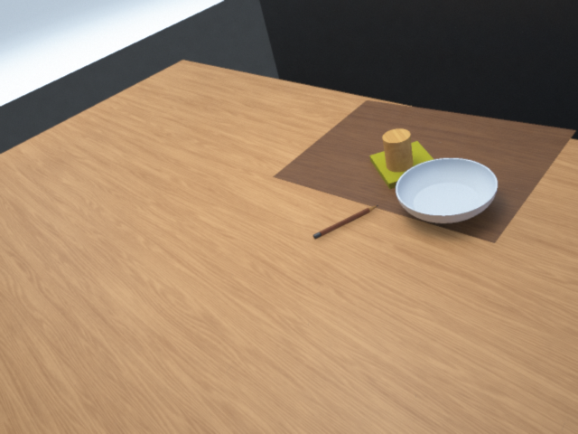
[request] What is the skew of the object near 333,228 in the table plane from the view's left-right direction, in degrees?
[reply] 25°
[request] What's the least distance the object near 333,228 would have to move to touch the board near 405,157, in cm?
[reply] 4.5 cm
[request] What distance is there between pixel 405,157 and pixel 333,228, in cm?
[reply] 16.1 cm
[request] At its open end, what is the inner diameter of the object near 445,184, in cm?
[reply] 12.9 cm
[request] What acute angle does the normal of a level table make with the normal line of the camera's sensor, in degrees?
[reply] 54°
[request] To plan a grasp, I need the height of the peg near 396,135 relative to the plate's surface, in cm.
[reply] 5.3 cm
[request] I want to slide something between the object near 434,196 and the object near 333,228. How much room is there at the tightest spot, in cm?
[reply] 3.7 cm
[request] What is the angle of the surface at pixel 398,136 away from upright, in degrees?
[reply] 90°
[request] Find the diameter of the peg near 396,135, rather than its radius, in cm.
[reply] 4.2 cm
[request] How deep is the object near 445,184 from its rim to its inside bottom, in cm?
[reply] 2.8 cm
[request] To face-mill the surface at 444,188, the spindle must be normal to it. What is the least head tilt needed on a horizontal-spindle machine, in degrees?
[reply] 90°
